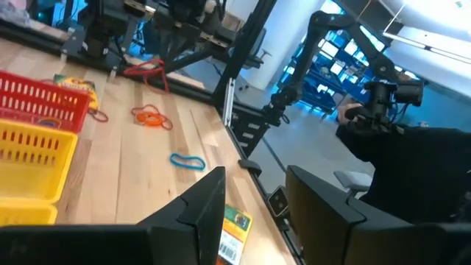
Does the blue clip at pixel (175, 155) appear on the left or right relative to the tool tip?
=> Left
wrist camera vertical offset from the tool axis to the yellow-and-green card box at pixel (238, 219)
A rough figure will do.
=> Down: 21 cm
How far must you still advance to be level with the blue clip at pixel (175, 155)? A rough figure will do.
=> 33 cm
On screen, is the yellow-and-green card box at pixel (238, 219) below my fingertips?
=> Yes
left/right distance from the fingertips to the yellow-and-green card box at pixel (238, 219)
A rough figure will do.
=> Left: 1 cm
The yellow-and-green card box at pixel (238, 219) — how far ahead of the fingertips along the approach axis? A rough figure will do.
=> 22 cm
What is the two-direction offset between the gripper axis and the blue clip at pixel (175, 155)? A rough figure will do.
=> Left: 13 cm; down: 14 cm
